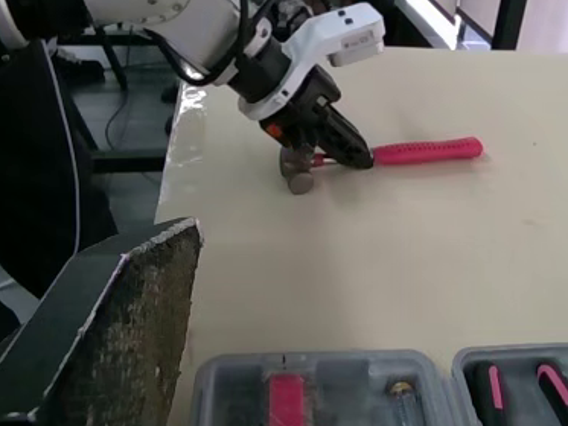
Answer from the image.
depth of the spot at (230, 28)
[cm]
40.3 cm.
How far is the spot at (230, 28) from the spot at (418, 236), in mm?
192 mm.
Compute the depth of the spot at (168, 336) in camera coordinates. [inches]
3.5 in.
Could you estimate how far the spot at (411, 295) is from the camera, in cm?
36.5 cm.
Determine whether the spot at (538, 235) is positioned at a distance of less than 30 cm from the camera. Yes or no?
No.
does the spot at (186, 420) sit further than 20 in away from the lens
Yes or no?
No.
